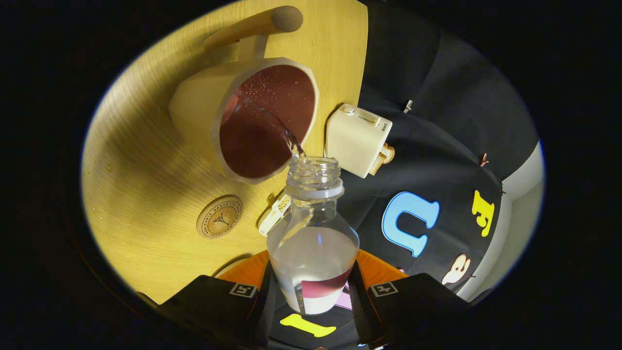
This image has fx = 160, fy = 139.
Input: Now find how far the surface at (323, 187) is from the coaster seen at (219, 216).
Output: 19.0 cm
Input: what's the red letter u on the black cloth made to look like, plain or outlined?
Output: the letter u is actually blue, not red, and it has a pale outline.
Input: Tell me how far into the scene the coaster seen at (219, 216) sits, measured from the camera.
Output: 19.6 cm
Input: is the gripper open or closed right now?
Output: it's partly open, with its jaws on either side of a clear bottle.
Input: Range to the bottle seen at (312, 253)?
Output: 8.1 cm
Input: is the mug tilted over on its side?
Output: yes, the mug is tipped toward the bottle's mouth.
